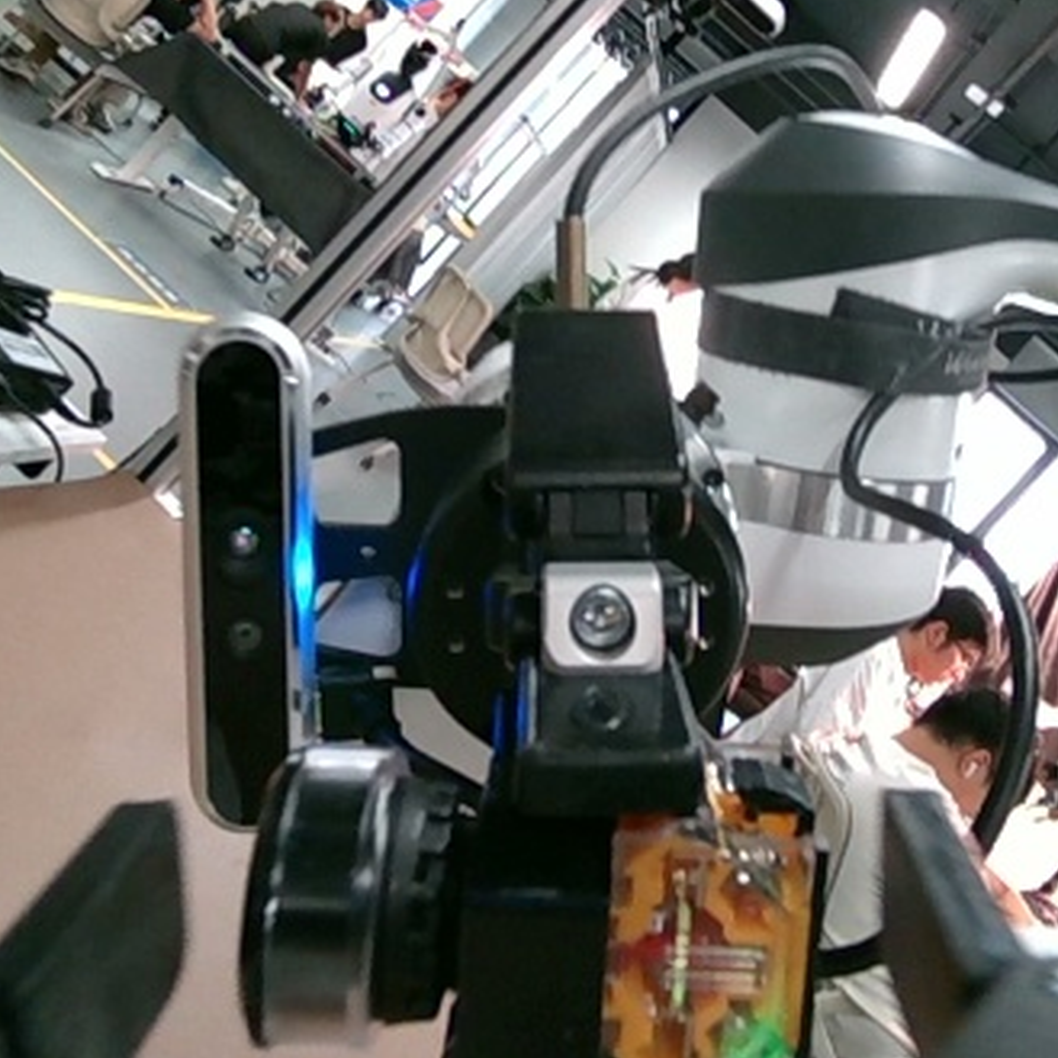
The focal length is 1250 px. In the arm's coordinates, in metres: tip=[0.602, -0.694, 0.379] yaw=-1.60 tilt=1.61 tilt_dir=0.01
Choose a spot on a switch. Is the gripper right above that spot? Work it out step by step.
Switch: pixel (705, 972)
Spot straight below the gripper: (539, 825)
Offset right in the picture: about 0.029 m
Offset up in the picture: about -0.001 m
Picture right, in the arm's axes = (cos(yaw), sin(yaw)) = (cos(-1.60), sin(-1.60)) = (-0.029, -1.000)
Picture up, in the arm's axes = (-sin(yaw), cos(yaw)) = (1.000, -0.029)
Move = offset right * picture right + offset up * picture up = 0.029 * (-0.029, -1.000) + (-0.001) * (1.000, -0.029) = (-0.002, -0.029) m
Target = tip + move = (0.602, -0.694) + (-0.002, -0.029) = (0.600, -0.723) m
Distance to move = sqrt((-0.002)^2 + (-0.029)^2) = 0.029 m
Lined up (within 0.02 m)? 0.029 >= 0.02, so no
